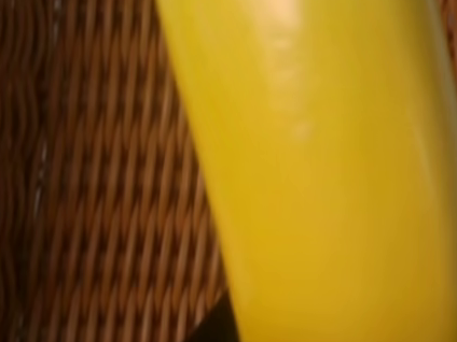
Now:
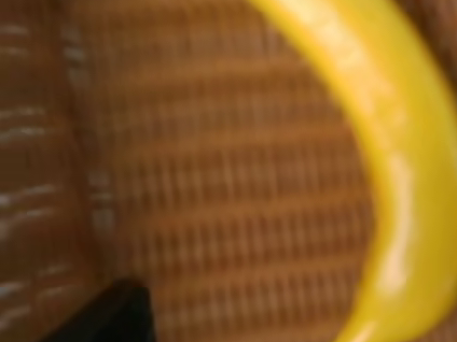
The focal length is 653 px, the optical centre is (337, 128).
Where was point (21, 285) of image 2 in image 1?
out of view
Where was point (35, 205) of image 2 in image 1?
out of view
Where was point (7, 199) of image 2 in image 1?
out of view
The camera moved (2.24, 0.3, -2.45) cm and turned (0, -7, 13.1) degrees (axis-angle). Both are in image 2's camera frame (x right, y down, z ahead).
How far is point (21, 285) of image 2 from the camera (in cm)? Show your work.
In image 1: out of view, so can't triangulate
Depth ~ 19.9 cm
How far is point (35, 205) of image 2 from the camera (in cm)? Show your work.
In image 1: out of view, so can't triangulate
Depth ~ 21.2 cm
